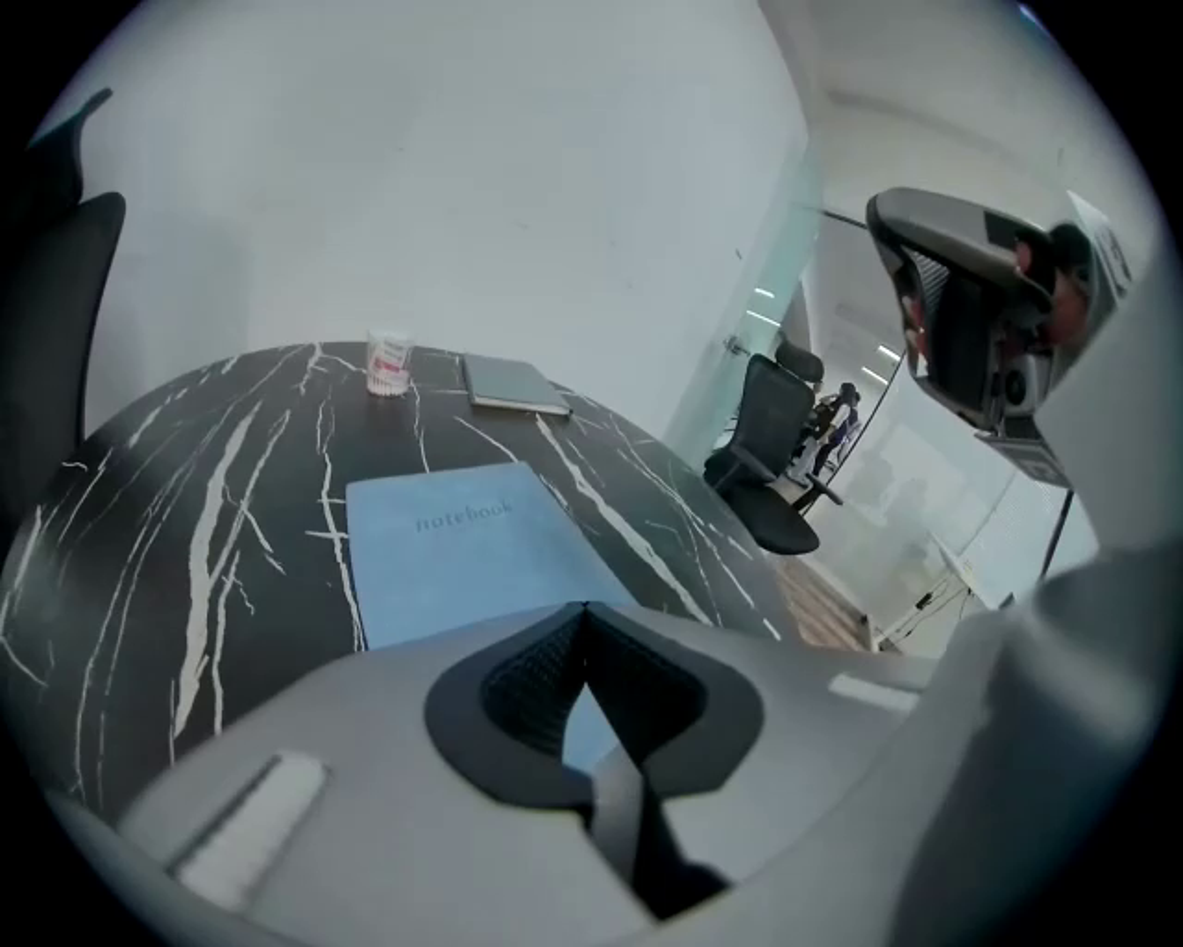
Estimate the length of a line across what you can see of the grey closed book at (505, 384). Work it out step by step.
Physical size ≈ 15.1 cm
Edge pixels: (467, 380), (557, 390)
Apparent size = √((557 - 467)² + (390 - 380)²) = 91 px
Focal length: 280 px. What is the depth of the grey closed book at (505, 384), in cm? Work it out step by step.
Depth = focal length × physical size / apparent size = 280 × 15.1 / 91 = 46.5 cm
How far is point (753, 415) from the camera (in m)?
1.151
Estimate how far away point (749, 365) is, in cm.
111.1
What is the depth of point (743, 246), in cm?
100.9
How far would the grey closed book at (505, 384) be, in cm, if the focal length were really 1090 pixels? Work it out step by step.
Depth = focal length × physical size / apparent size = 1090 × 15.1 / 91 = 180.9 cm
